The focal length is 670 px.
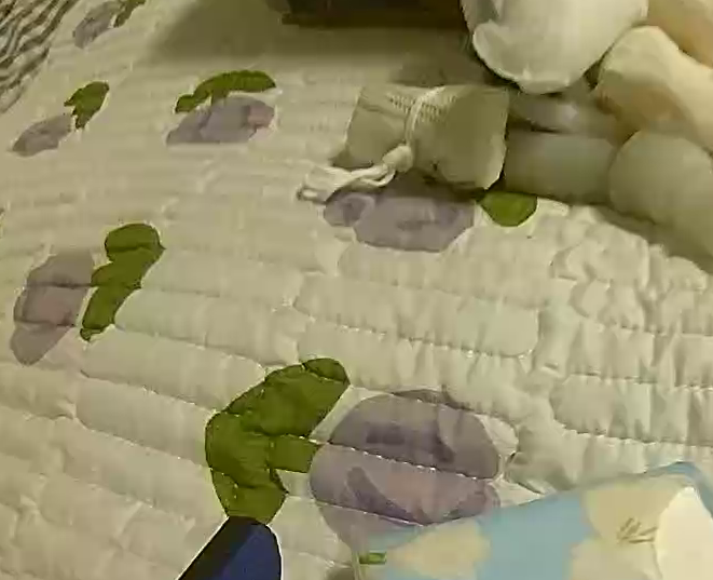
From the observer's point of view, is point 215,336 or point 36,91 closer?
point 215,336

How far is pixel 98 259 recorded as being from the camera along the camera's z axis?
218 mm

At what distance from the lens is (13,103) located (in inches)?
15.11

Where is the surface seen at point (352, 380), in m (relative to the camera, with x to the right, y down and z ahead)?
(-0.001, 0.022, 0.162)

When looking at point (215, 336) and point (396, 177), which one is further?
point (396, 177)

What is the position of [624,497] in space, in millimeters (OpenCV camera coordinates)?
(49, 39, 113)

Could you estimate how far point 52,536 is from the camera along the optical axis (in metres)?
0.16

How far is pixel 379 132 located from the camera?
0.21 m

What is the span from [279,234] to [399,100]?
0.06 metres

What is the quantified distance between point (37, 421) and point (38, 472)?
17 mm

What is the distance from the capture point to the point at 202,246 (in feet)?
0.67

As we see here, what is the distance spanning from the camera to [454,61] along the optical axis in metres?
0.26

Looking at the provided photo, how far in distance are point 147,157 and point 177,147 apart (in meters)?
0.01

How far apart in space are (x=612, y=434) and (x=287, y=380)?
8.0 cm

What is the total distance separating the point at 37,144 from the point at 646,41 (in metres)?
0.30

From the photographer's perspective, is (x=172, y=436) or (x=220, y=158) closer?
(x=172, y=436)

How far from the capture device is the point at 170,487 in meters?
0.16

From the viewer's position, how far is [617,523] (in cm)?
10.9

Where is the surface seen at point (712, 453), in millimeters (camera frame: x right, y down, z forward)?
(79, 37, 131)

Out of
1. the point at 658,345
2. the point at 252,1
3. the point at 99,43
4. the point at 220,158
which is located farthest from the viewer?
the point at 99,43

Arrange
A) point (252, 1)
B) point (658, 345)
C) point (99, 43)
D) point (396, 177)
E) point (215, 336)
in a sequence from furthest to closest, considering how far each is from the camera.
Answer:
point (99, 43) → point (252, 1) → point (396, 177) → point (215, 336) → point (658, 345)

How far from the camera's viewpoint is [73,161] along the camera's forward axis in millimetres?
297

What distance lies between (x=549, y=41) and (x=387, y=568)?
0.14 m
